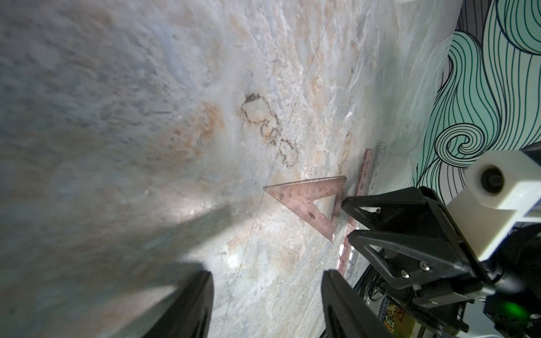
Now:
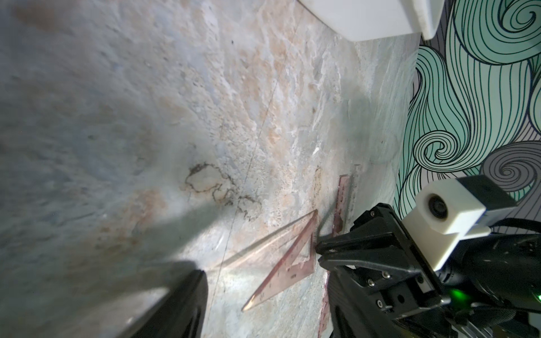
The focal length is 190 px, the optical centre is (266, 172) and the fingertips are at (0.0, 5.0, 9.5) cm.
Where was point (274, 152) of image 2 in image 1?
[314, 104]
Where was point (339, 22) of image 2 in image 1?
out of view
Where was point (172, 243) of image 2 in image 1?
[225, 166]
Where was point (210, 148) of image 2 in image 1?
[263, 81]
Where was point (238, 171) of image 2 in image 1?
[283, 112]
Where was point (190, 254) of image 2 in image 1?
[238, 181]
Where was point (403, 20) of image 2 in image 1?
out of view
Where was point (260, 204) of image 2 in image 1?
[297, 153]
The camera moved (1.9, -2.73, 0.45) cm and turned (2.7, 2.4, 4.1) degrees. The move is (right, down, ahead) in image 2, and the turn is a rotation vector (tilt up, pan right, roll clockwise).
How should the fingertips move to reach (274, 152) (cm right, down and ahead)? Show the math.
Match in image 1: (314, 104)
Lens distortion: small
Corrected for the turn = (314, 104) rotated by (-2.7, -2.4, -4.1) degrees = (300, 112)
Disparity in y = 112 - 152 = -40 px
Pixels from centre = 112 - 172 = -60 px
Depth = (focal length * move down - pixels from centre * move ahead) / disparity = (190 * (-2.73) - (-60) * 0.45) / (-40) = (-518.7 - (-27)) / (-40) = -491.7 / (-40) = 12.3 cm
Right of the camera = (x - centre x) * depth / focal length = (274 - 266) * 12.3 / 190 = 0.5 cm
Down from the camera = (y - centre y) * depth / focal length = (152 - 172) * 12.3 / 190 = -1.3 cm
Offset = (right, down, depth) - fingertips = (0.5, -1.3, 12.3) - (0.0, 5.0, 9.5) = (0.5, -6.3, 2.8) cm
Would closing now pinch that exact spot? no
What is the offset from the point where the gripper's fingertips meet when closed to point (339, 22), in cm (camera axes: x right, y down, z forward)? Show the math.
Match in image 1: out of view, so can't triangulate
Depth ~ 12.9 cm
Right of the camera ~ 4.9 cm
Down from the camera ~ -9.6 cm
Offset = (right, down, depth) - fingertips = (4.9, -9.6, 12.9) - (0.0, 5.0, 9.5) = (4.9, -14.6, 3.4) cm
Would closing now pinch that exact spot? no
